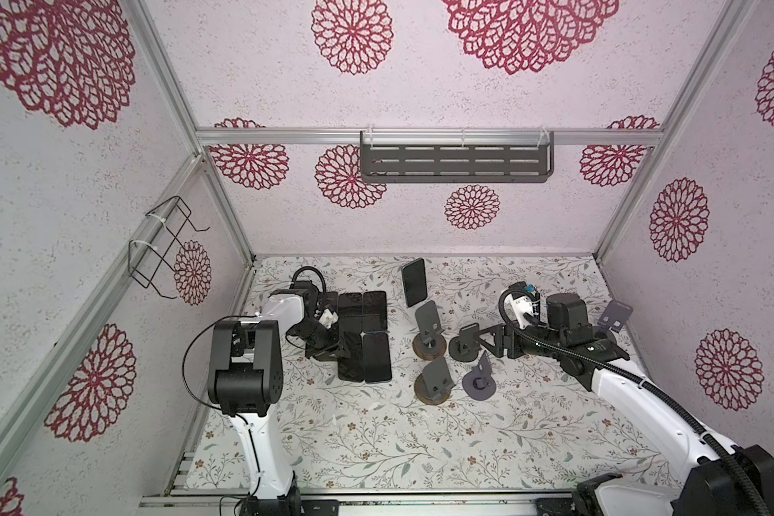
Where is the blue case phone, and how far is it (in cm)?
(374, 308), 110.1 cm
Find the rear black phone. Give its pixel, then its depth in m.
(414, 275), 1.005 m
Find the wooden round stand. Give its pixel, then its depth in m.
(434, 385), 0.875 m
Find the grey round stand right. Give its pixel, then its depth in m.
(613, 317), 0.982 m
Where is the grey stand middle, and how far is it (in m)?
(465, 347), 0.963 m
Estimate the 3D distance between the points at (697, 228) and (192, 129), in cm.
124.0
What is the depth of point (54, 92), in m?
0.59
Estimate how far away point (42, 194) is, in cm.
56.3
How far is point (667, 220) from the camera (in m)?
0.98
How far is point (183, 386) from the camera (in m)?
0.51
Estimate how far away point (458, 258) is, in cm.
124.3
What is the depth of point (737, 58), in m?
0.77
